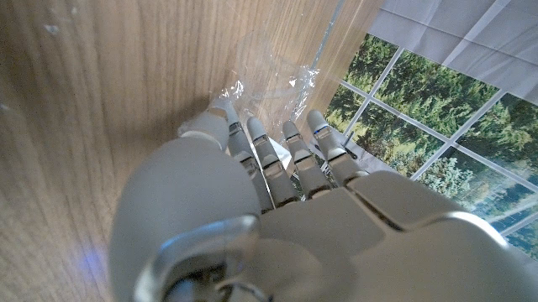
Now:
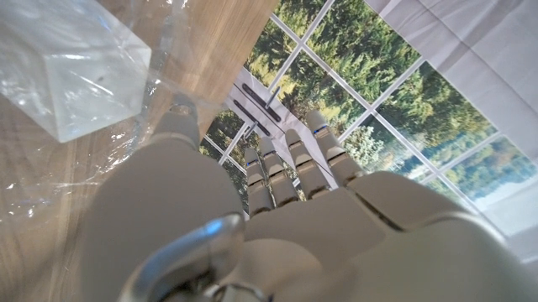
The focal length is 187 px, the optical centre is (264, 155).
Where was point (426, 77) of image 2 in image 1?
[512, 107]
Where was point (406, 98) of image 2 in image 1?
[491, 128]
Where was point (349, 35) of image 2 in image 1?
[414, 84]
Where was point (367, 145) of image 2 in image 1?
[453, 175]
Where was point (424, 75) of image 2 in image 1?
[510, 106]
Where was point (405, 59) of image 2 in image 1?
[481, 94]
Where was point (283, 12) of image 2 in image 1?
[351, 77]
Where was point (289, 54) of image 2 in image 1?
[359, 106]
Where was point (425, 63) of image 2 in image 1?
[507, 95]
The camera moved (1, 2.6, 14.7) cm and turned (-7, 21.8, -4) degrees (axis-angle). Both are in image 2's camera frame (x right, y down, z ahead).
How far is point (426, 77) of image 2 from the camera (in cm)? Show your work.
Match in image 1: (512, 107)
Lens distortion: small, but non-square pixels can throw off triangulation
Depth by eye ≈ 35.6 cm
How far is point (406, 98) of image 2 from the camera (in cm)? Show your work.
Match in image 1: (491, 128)
Lens distortion: small
Without the rotation = (491, 128) rotated by (7, -21.8, 4) degrees = (370, 125)
Disparity in x = 370 - 406 = -36 px
Pixels from centre = 370 - 264 = 106 px
Depth = (focal length * move right - pixels from centre * move ahead) / disparity = (187 * 1 - 106 * 14.7) / (-36) = (187 - 1558.2) / (-36) = -1371.2 / (-36) = 38.1 cm
